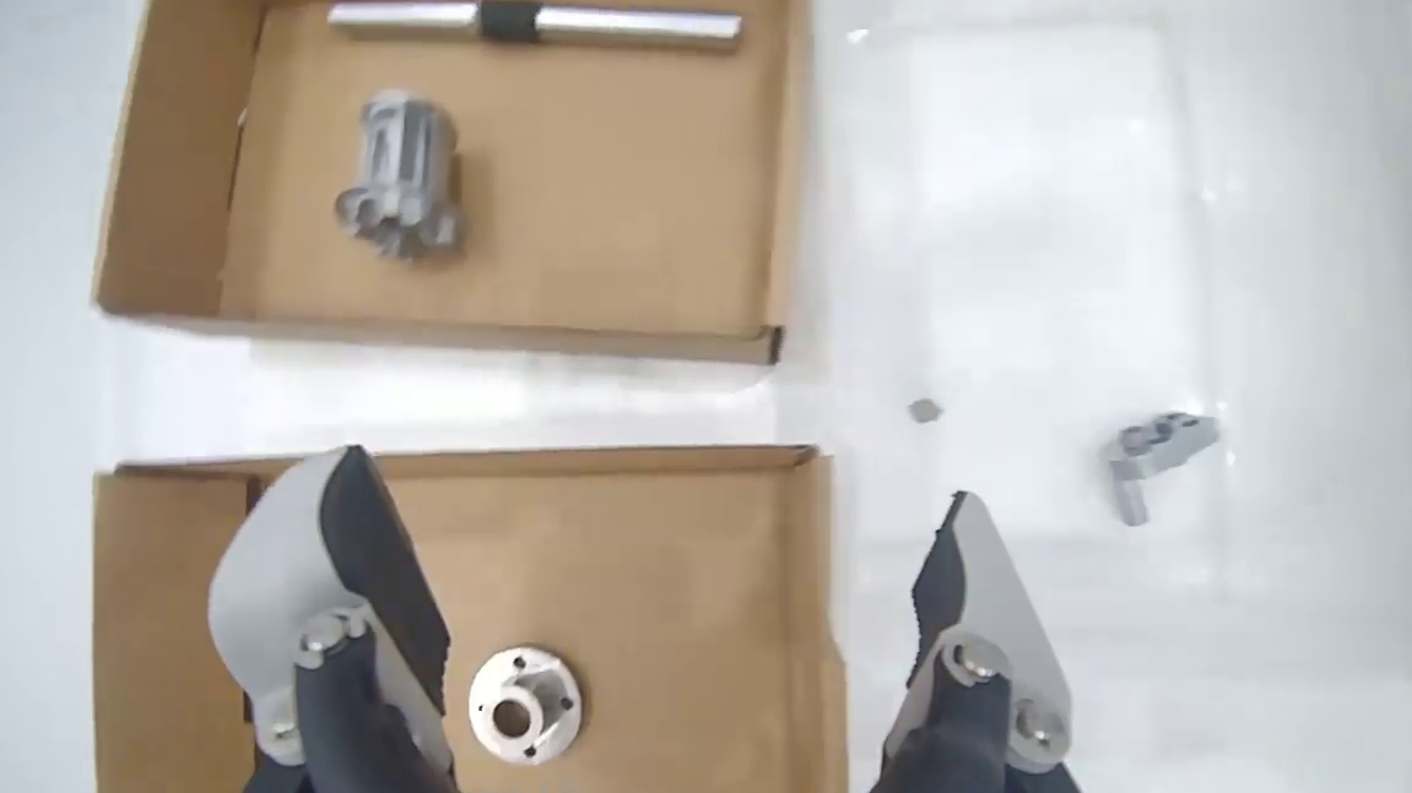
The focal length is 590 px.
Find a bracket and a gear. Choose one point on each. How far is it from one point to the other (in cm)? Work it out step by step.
Bracket: at (1159, 444), depth ≈ 23.0 cm
Gear: at (402, 194), depth ≈ 26.4 cm
Offset in the image plane ≈ 34.1 cm
Depth offset = 26.4 - 23.0 = 3.4 cm
Straight-line distance = √(offset in the image plane² + depth offset²) = √(34.1² + 3.4²) = 34.3 cm
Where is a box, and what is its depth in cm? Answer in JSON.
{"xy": [690, 604], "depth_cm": 27.1}
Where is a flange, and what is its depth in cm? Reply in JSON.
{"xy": [523, 709], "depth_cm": 27.8}
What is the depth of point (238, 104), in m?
0.321
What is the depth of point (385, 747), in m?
0.074
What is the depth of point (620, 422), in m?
0.289
